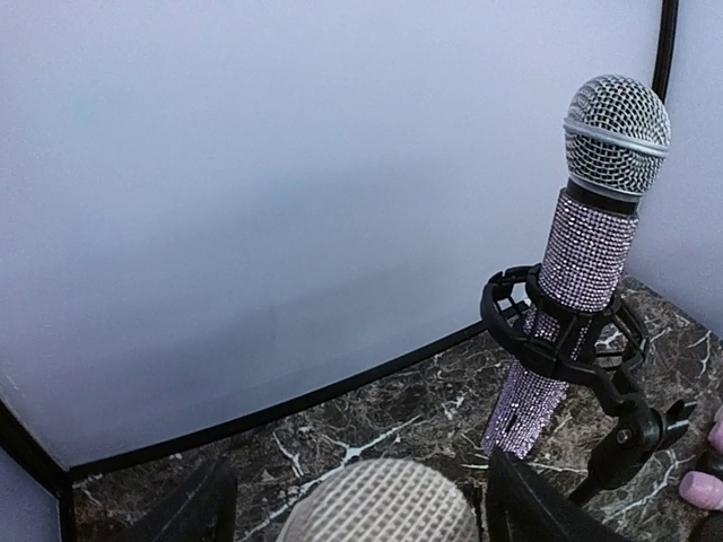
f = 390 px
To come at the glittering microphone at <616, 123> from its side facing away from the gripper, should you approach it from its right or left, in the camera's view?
right

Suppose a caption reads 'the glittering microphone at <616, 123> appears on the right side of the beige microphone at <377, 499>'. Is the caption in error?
no

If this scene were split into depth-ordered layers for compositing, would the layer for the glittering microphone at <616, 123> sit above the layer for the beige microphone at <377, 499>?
no

